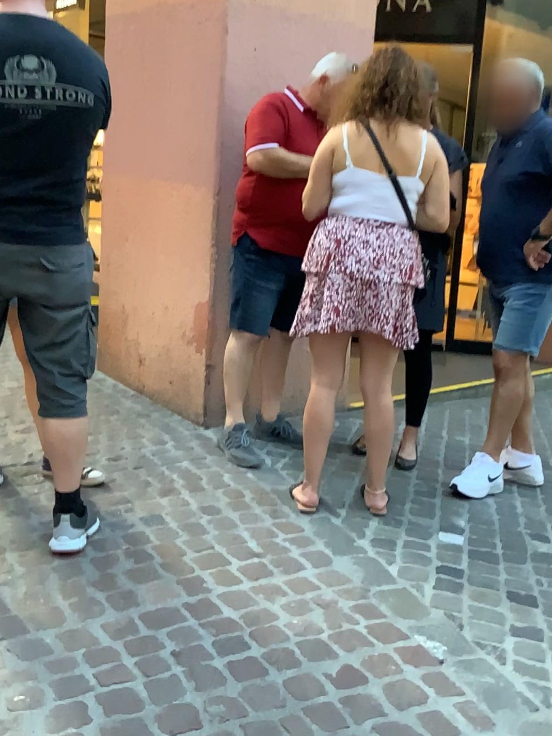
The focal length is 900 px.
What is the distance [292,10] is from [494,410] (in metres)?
1.93

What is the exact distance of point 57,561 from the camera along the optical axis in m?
2.57

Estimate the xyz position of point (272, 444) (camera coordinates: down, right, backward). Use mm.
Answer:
(317, -17, -3756)

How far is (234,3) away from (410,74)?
3.26 ft

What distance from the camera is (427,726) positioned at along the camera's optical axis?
6.38 feet

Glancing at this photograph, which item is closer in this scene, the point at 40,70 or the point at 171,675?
the point at 171,675

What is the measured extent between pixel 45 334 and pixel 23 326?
3.2 inches

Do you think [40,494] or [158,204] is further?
[158,204]

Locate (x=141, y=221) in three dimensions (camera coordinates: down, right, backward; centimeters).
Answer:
(-69, -63, -421)

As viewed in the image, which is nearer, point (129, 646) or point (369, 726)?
point (369, 726)

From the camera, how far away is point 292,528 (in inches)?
116

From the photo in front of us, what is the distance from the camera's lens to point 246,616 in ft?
7.72

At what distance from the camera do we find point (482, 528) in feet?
10.2

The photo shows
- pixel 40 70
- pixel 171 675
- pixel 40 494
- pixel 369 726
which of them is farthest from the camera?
pixel 40 494

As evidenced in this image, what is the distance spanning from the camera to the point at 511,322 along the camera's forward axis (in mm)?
3589

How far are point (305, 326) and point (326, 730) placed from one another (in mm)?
1478

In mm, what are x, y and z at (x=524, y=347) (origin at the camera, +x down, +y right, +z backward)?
(-83, 997, -3600)

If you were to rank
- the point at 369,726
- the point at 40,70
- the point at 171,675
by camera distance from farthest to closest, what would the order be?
1. the point at 40,70
2. the point at 171,675
3. the point at 369,726

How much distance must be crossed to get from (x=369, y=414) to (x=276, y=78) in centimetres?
158

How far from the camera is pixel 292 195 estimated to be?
3509mm

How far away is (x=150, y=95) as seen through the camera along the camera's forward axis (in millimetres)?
4105

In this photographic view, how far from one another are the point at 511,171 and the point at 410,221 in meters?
0.70

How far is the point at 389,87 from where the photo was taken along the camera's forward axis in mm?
2996
